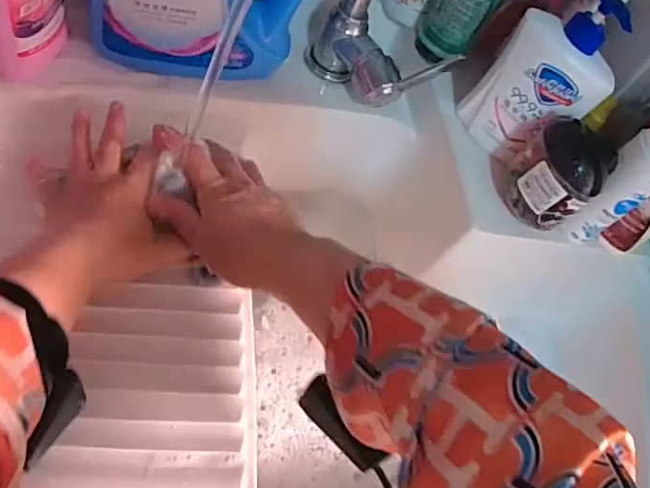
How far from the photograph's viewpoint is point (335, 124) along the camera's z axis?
1.982ft

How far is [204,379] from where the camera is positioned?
15.88 inches

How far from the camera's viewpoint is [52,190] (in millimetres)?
408

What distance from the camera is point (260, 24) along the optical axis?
47.5 centimetres

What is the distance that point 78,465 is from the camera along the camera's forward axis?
0.342m

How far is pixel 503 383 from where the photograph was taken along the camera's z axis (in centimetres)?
26.9

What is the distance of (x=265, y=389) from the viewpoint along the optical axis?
53.4 centimetres

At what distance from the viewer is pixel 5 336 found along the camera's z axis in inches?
9.04
